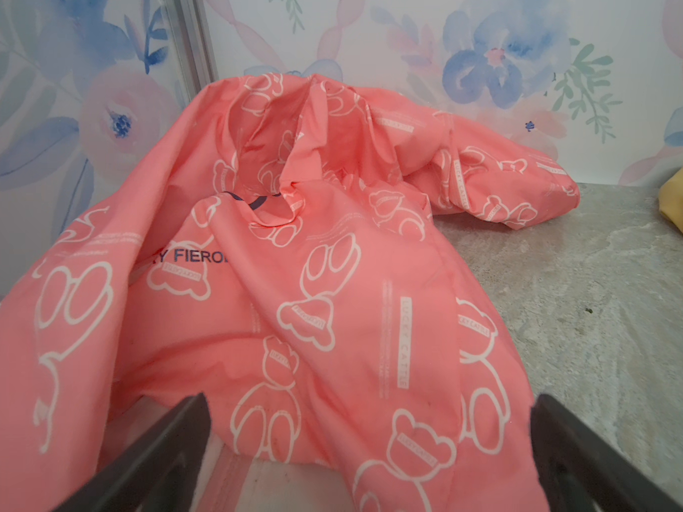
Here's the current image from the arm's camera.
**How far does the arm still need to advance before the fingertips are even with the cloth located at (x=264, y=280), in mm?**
The gripper's remaining advance to be level with the cloth located at (x=264, y=280) is 84 millimetres.

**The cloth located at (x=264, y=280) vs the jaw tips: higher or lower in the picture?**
In the picture, the cloth located at (x=264, y=280) appears higher than the jaw tips.

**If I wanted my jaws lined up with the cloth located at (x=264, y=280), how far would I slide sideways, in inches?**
Taken left-right from the claw, the cloth located at (x=264, y=280) is located 2.1 inches left.

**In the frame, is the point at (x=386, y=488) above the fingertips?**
No.

